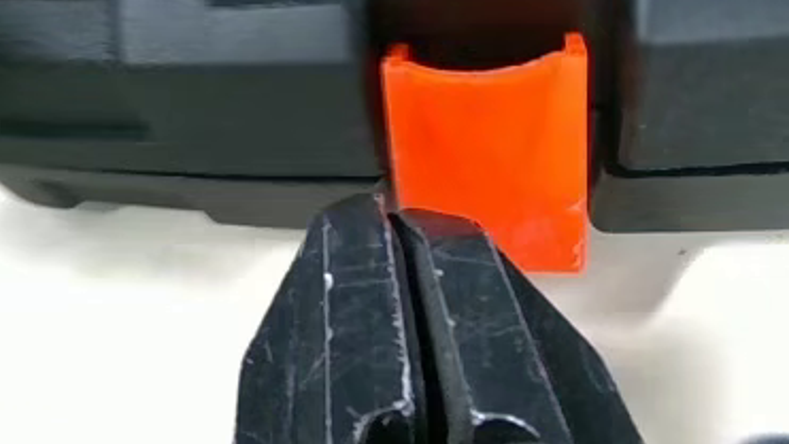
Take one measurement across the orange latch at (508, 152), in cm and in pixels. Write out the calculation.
Physical size ≈ 2.9 cm
Opposite edges: (390, 152), (588, 152)
Size in pixels = 588 - 390 = 198 px
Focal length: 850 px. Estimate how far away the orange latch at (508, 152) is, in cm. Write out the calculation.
Depth = focal length × physical size / size in pixels = 850 × 2.9 / 198 = 12.4 cm
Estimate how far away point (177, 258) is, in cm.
16.8
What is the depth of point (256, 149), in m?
0.14
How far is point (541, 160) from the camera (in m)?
0.12
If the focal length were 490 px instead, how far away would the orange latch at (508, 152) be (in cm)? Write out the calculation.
Depth = focal length × physical size / size in pixels = 490 × 2.9 / 198 = 7.2 cm
